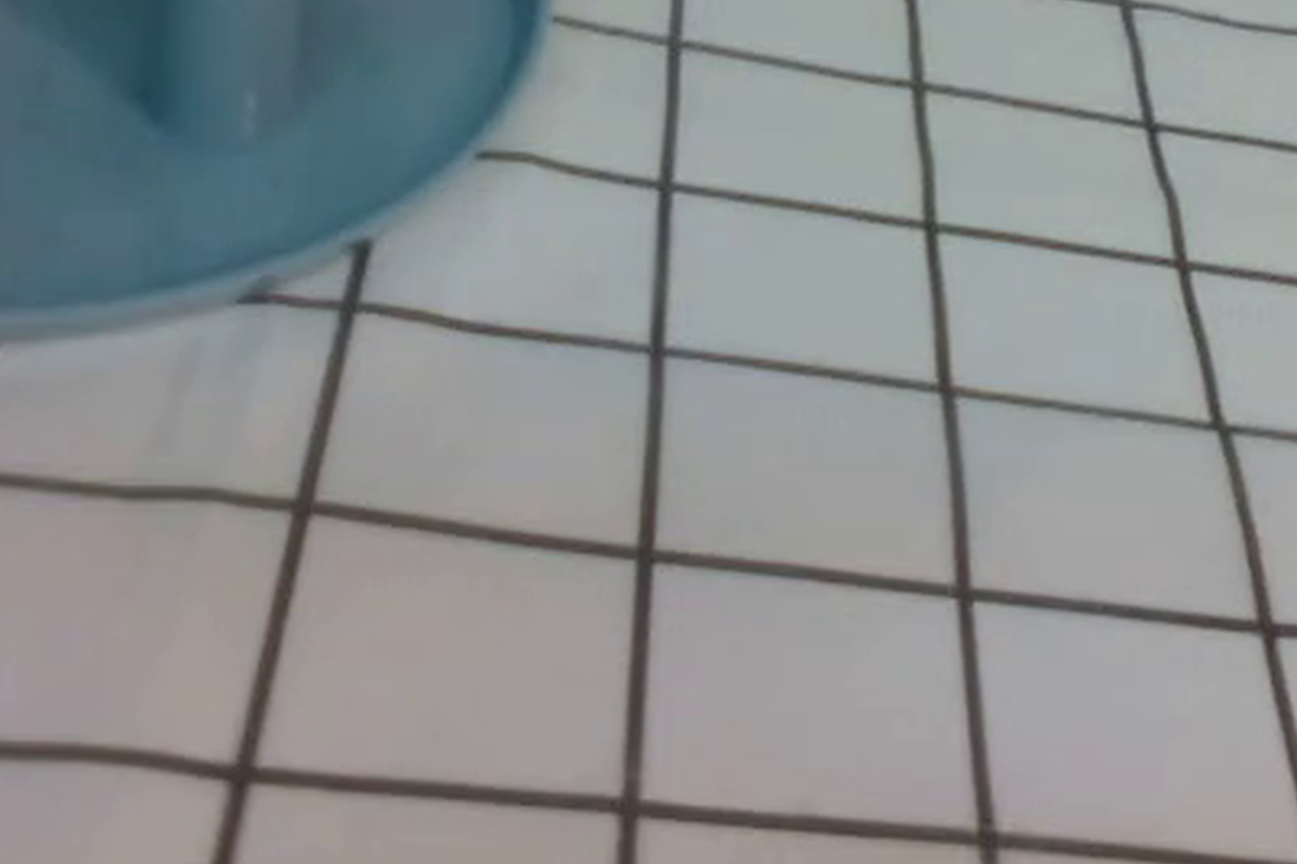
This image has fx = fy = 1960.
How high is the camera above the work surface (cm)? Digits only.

23.3

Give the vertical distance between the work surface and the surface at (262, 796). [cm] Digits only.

0.0

